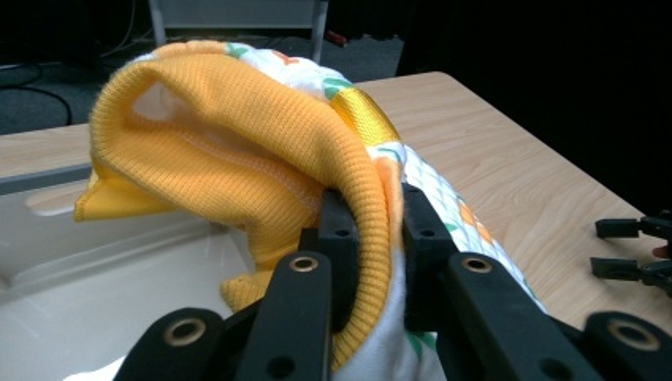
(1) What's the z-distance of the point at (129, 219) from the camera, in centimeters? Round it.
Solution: That's 28 centimeters.
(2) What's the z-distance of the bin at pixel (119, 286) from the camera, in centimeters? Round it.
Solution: Roughly 27 centimeters from the viewpoint.
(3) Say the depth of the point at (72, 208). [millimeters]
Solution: It's roughly 251 millimeters from the lens.
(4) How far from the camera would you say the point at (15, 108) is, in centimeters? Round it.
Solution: 131 centimeters, roughly.
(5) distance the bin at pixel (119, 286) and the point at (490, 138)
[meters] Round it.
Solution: It comes to 0.52 meters.
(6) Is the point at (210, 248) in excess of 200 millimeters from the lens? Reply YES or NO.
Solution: YES
